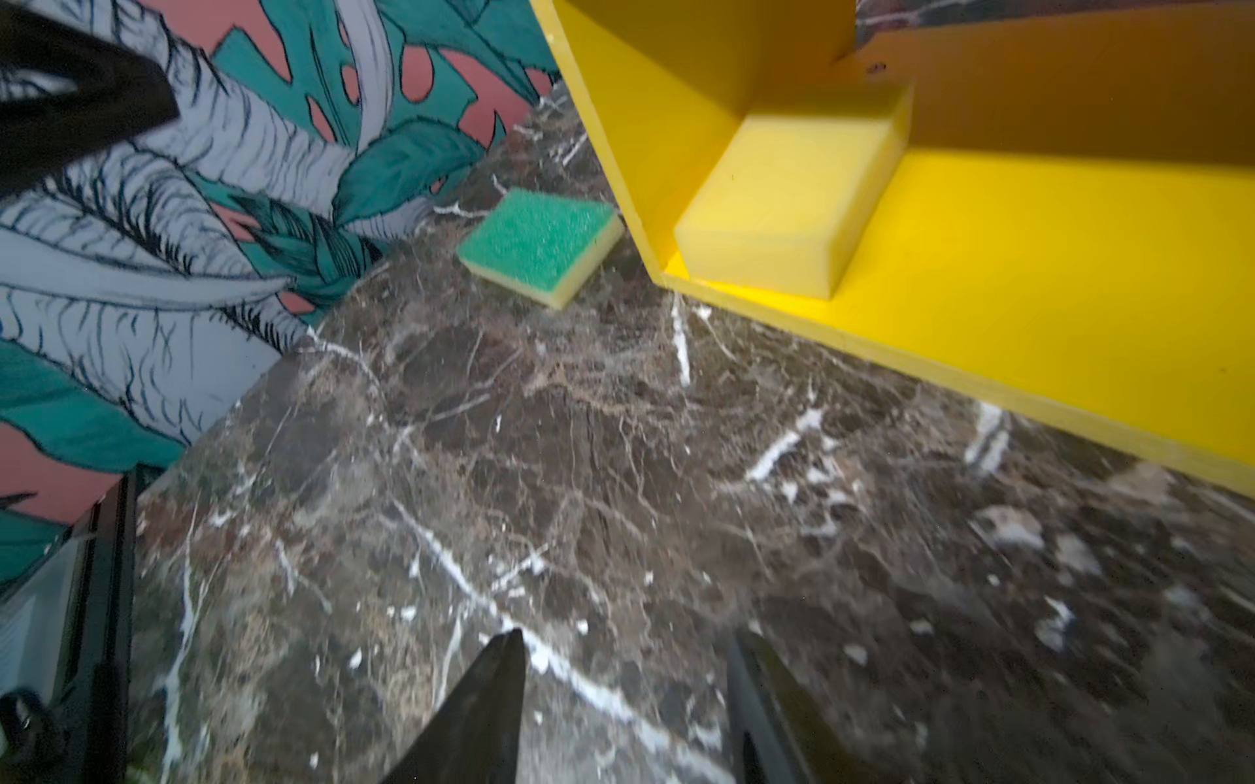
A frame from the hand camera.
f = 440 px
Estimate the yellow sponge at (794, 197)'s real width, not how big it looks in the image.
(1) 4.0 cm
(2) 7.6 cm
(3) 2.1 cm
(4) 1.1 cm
(2)
